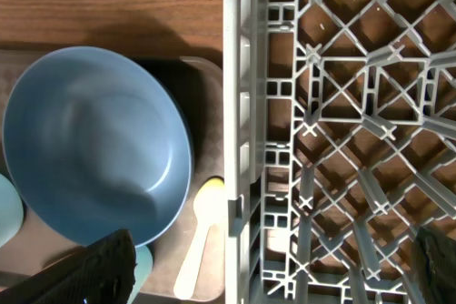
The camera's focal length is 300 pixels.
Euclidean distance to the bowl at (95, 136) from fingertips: 30.6 cm
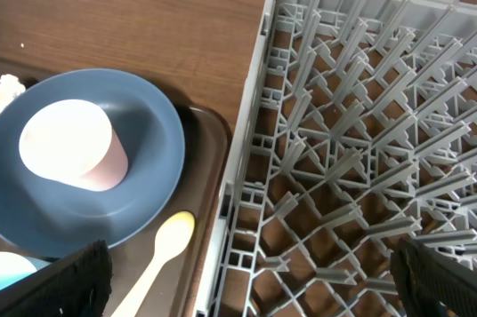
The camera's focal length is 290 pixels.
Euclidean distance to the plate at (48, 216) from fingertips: 29.6 cm
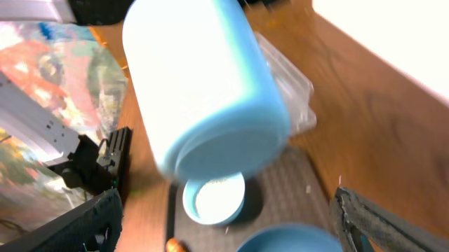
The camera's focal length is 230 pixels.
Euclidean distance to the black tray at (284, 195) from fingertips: 36.3 cm
